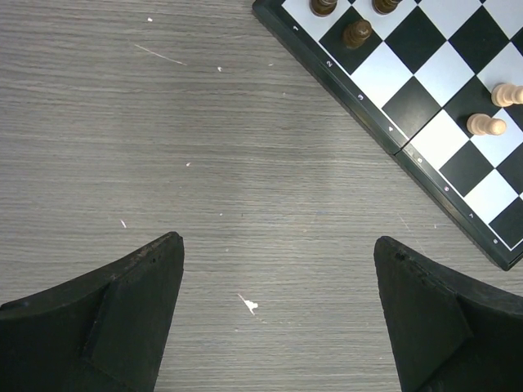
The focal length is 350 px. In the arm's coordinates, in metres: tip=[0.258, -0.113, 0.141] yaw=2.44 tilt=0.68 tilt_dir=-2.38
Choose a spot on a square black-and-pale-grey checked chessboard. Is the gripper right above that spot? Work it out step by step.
Square black-and-pale-grey checked chessboard: pixel (448, 48)
Where the gripper would land: (265, 189)
Error right in the image ≈ 0.125 m
Error up in the image ≈ 0.102 m
Image right, in the arm's axes = (cos(yaw), sin(yaw)) = (cos(2.44), sin(2.44)) = (-0.764, 0.645)
Image up, in the arm's axes = (-sin(yaw), cos(yaw)) = (-0.645, -0.764)
Move = error right × image right + error up × image up = 0.125 × (-0.764, 0.645) + 0.102 × (-0.645, -0.764) = (-0.161, 0.003) m
Target = tip + move = (0.258, -0.113) + (-0.161, 0.003) = (0.097, -0.110) m
Length of the move = √((-0.161)² + 0.003²) = 0.161 m
Lined up (within 0.02 m)? 0.161 ≥ 0.02, so no
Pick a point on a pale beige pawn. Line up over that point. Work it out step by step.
Pale beige pawn: pixel (511, 94)
Where the gripper would land: (265, 189)
Error right in the image ≈ 0.163 m
Error up in the image ≈ 0.070 m
Image right, in the arm's axes = (cos(yaw), sin(yaw)) = (cos(2.44), sin(2.44)) = (-0.764, 0.645)
Image up, in the arm's axes = (-sin(yaw), cos(yaw)) = (-0.645, -0.764)
Move = error right × image right + error up × image up = 0.163 × (-0.764, 0.645) + 0.070 × (-0.645, -0.764) = (-0.170, 0.052) m
Target = tip + move = (0.258, -0.113) + (-0.170, 0.052) = (0.088, -0.061) m
Length of the move = √((-0.170)² + 0.052²) = 0.178 m
Lined up before the move (within 0.02 m)? 0.178 ≥ 0.02, so no
